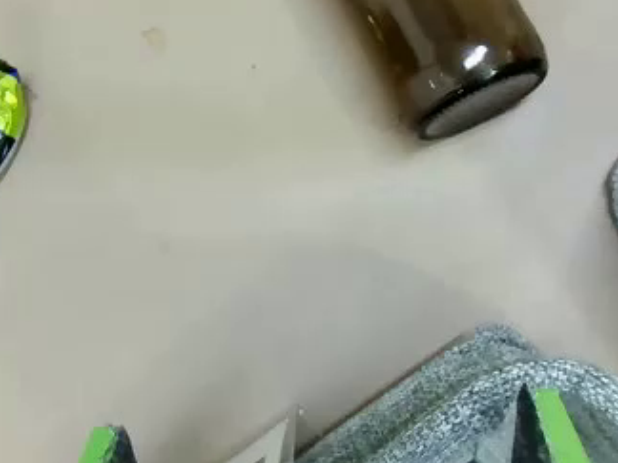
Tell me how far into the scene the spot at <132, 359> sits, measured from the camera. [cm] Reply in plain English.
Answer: Seen from the camera, the spot at <132, 359> lies at a depth of 25.6 cm.
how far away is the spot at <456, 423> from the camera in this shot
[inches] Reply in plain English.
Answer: Measured from the camera, the spot at <456, 423> is 6.5 in away.
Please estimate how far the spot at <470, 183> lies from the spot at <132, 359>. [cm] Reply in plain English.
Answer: The spot at <470, 183> and the spot at <132, 359> are 14.2 cm apart.
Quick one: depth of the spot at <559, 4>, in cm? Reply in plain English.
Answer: The distance from the camera to the spot at <559, 4> is 24.9 cm.
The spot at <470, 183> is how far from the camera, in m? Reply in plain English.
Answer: The spot at <470, 183> has a depth from the camera of 0.247 m.
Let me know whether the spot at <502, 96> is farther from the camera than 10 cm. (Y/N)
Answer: Y.
